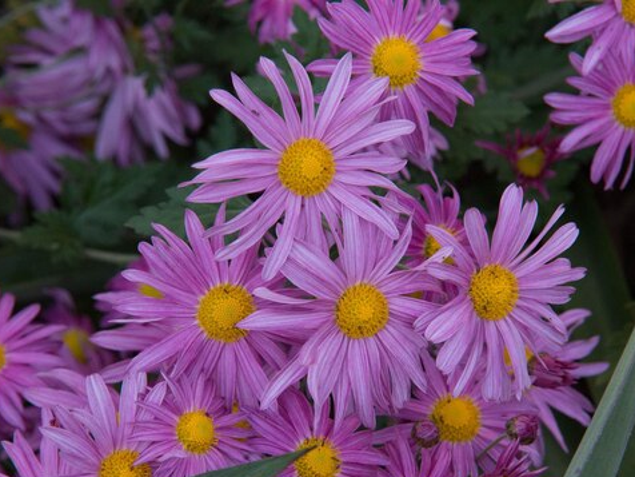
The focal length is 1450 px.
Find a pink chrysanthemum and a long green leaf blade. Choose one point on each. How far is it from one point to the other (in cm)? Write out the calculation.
Pink chrysanthemum: at (302, 162), depth ≈ 36.6 cm
Long green leaf blade: at (598, 442), depth ≈ 34.6 cm
Offset in the image plane ≈ 9.8 cm
Depth offset = 36.6 - 34.6 = 2.0 cm
Straight-line distance = √(offset in the image plane² + depth offset²) = √(9.8² + 2.0²) = 10.0 cm
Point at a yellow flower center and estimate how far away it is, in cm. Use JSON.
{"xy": [224, 311], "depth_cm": 37.0}
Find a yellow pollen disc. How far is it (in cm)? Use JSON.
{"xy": [307, 167], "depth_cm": 36.4}
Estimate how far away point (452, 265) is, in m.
0.362
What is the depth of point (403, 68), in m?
0.382
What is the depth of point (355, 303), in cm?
36.0
